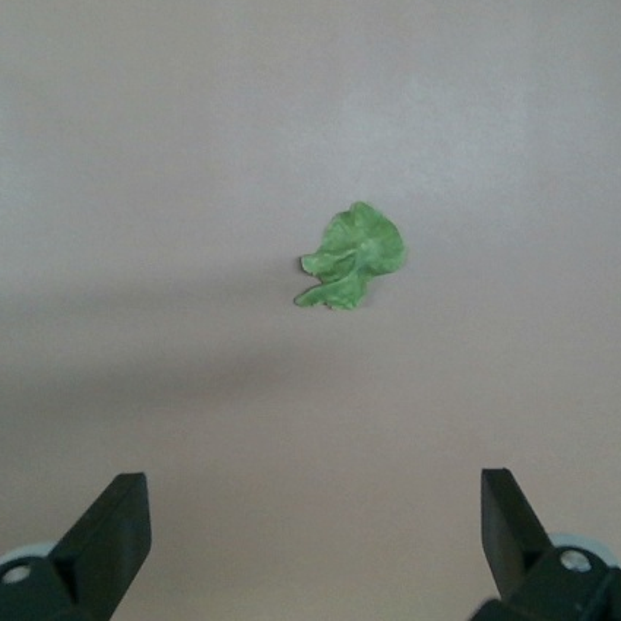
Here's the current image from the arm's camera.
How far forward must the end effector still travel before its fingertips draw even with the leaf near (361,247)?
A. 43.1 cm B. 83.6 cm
A.
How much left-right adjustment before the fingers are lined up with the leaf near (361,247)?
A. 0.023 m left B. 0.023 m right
B.
